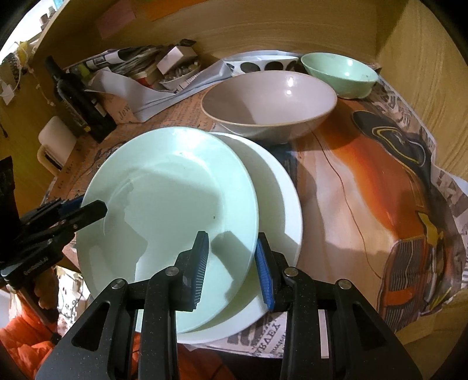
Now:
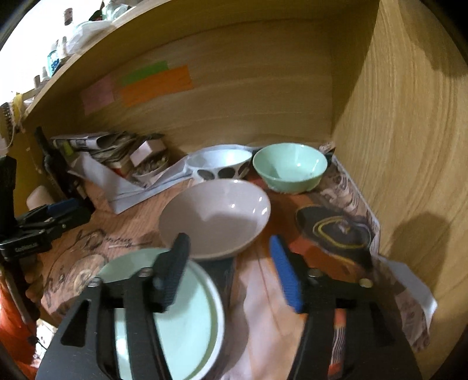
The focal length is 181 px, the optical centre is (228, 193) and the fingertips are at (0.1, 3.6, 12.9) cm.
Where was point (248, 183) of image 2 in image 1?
[302, 73]
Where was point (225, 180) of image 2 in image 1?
[274, 71]
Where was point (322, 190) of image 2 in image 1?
[373, 101]
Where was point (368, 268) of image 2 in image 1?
[426, 185]
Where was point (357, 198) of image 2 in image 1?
[409, 116]
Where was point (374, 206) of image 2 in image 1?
[429, 123]
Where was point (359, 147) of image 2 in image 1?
[409, 66]
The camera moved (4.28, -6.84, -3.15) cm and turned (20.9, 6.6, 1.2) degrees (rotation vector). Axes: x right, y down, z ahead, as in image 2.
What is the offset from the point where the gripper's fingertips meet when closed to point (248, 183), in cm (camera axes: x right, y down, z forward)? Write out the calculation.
Same point in image 1: (302, 73)
Lens distortion: too large to triangulate
Estimated depth ≈ 27.7 cm
Right of the camera = (x - centre x) · depth / focal length = (248 - 228) · 27.7 / 181 = 3.1 cm
Down from the camera = (y - centre y) · depth / focal length = (183 - 193) · 27.7 / 181 = -1.5 cm
From the fingertips = (right, down, depth) - fingertips = (3.1, -1.5, 27.7) - (0.1, 3.6, 12.9) = (3.0, -5.1, 14.8) cm
Is that point where the fingertips would close? no
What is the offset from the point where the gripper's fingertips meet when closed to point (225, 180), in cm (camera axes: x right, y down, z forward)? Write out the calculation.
Same point in image 1: (274, 71)
Lens distortion: too large to triangulate
Estimated depth ≈ 29.6 cm
Right of the camera = (x - centre x) · depth / focal length = (225 - 228) · 29.6 / 181 = -0.5 cm
Down from the camera = (y - centre y) · depth / focal length = (180 - 193) · 29.6 / 181 = -2.1 cm
From the fingertips = (right, down, depth) - fingertips = (-0.5, -2.1, 29.6) - (0.1, 3.6, 12.9) = (-0.6, -5.7, 16.7) cm
Is that point where the fingertips would close? no
